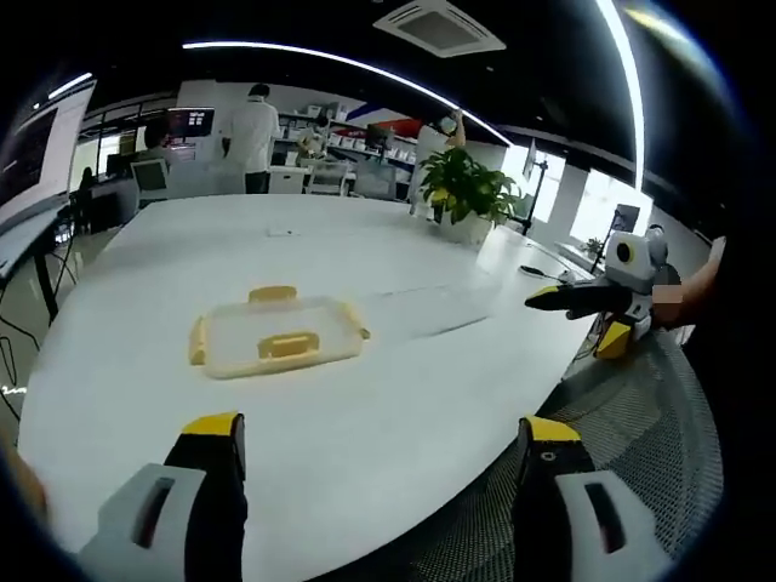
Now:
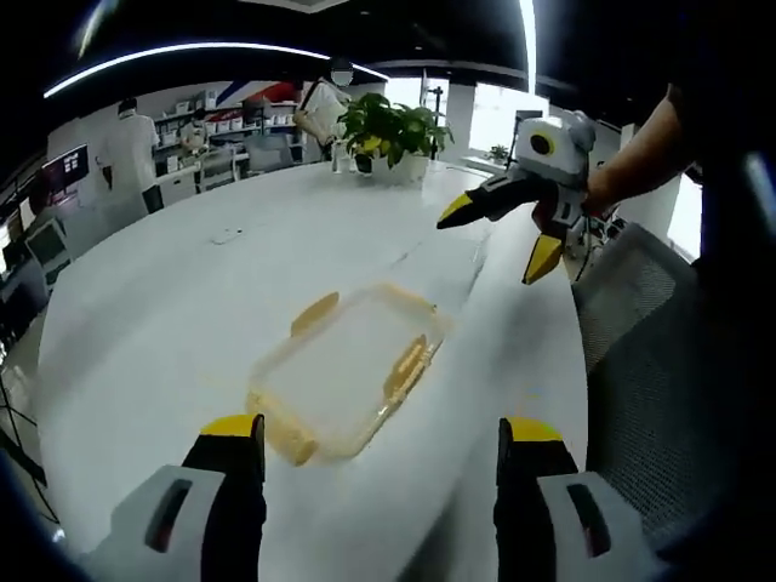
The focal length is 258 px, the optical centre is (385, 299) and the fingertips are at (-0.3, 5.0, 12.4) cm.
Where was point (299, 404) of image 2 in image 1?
[218, 338]
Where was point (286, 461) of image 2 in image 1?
[186, 359]
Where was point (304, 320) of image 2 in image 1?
[260, 295]
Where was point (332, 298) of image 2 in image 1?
[288, 290]
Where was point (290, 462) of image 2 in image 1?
[189, 360]
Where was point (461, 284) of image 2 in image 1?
[417, 331]
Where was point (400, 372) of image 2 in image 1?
[275, 344]
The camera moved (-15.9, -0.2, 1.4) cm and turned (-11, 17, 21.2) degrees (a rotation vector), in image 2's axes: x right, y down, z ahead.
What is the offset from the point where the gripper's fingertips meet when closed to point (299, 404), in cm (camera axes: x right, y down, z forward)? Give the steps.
Same point in image 1: (218, 338)
Lens distortion: too large to triangulate
Depth by eye ≈ 17.8 cm
Right of the camera ≈ -6.6 cm
Down from the camera ≈ 8.0 cm
From the fingertips = (right, down, depth) - fingertips = (-6.6, 8.0, 17.8) - (-0.3, 5.0, 12.4) = (-6.3, 3.0, 5.4) cm
Between the fingers? no
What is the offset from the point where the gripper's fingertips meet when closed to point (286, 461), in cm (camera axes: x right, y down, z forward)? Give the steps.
Same point in image 1: (186, 359)
Lens distortion: too large to triangulate
Depth by eye ≈ 14.1 cm
Right of the camera ≈ -6.8 cm
Down from the camera ≈ 11.0 cm
From the fingertips = (right, down, depth) - fingertips = (-6.8, 11.0, 14.1) - (-0.3, 5.0, 12.4) = (-6.5, 6.0, 1.7) cm
Between the fingers? no
